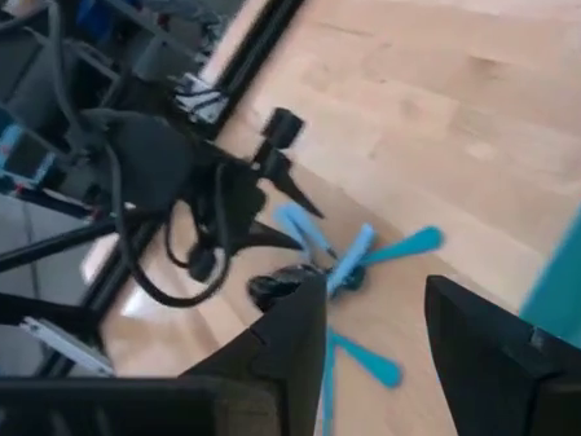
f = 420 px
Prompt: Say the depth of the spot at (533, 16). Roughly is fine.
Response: 15 inches.

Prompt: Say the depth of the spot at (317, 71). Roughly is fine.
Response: 23 inches.

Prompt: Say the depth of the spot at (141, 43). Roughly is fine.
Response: 118 inches.

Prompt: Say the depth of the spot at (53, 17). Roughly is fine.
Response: 12 inches.

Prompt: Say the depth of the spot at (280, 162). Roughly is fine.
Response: 15 inches.

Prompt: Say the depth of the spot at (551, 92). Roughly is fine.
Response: 13 inches.

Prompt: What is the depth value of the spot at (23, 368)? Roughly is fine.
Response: 122 inches.

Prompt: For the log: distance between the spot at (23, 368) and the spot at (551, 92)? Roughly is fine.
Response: 143 inches.

